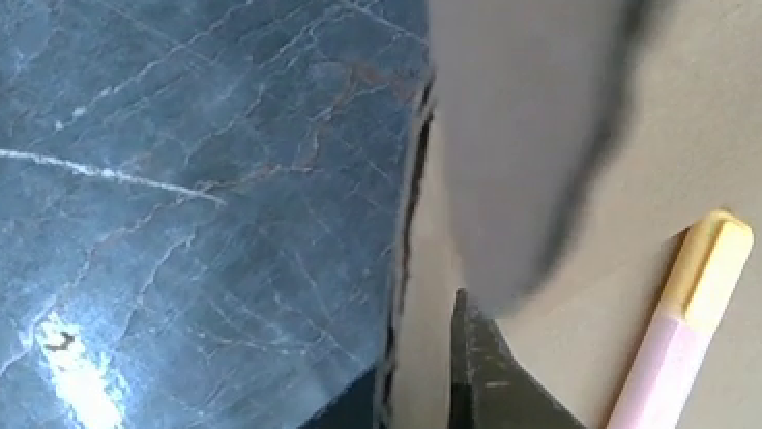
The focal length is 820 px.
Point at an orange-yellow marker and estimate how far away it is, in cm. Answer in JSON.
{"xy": [719, 243], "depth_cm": 29.3}
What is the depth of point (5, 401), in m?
0.24
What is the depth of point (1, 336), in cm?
23.7
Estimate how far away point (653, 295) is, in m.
0.30
